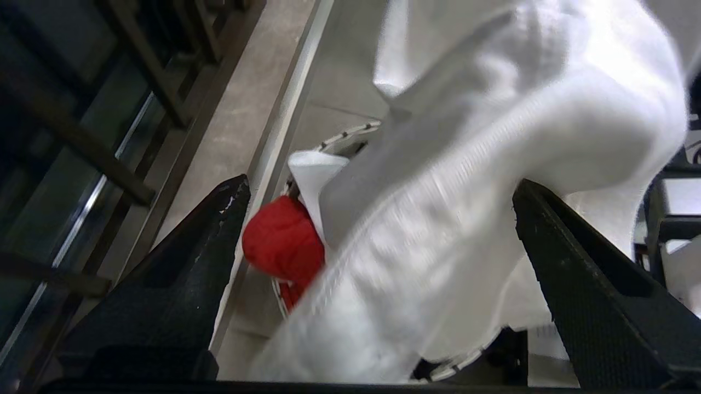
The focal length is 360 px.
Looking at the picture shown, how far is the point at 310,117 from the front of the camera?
3.172ft

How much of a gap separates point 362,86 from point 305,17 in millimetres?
353

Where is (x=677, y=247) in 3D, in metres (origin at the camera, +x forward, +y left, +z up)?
(0.419, -0.391, -0.055)

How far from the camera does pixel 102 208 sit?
46.7cm

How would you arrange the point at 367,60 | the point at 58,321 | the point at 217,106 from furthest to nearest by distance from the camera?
1. the point at 367,60
2. the point at 217,106
3. the point at 58,321

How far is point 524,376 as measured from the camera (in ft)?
1.799

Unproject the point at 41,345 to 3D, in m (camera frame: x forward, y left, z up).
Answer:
(0.394, 0.346, -0.161)

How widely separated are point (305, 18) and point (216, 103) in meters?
0.265

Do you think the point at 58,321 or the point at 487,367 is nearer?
the point at 58,321

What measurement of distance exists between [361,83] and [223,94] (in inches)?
20.42

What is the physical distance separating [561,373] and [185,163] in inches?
25.48

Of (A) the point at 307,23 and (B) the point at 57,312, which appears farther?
(A) the point at 307,23

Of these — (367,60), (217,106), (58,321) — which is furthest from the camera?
(367,60)

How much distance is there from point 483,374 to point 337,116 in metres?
0.705

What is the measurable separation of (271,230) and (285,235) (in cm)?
1.9

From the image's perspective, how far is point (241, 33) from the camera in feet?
2.038

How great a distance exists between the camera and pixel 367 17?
1.144m

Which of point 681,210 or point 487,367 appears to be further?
point 487,367

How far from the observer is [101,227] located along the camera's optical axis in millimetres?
458

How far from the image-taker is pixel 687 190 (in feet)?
1.472

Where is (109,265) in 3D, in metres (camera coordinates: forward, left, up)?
(0.441, 0.303, -0.080)

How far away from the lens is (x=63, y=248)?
17.16 inches

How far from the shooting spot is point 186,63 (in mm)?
569
